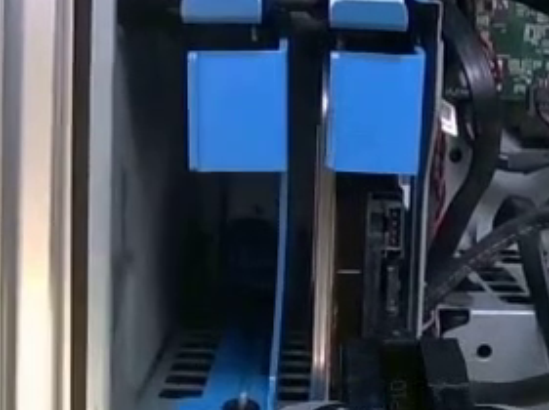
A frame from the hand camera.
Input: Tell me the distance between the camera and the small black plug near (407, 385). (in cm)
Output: 15.6
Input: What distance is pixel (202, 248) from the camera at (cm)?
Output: 30.5
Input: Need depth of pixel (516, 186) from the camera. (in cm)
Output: 30.8
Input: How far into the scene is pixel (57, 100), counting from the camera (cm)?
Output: 32.0
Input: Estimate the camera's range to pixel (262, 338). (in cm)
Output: 26.2
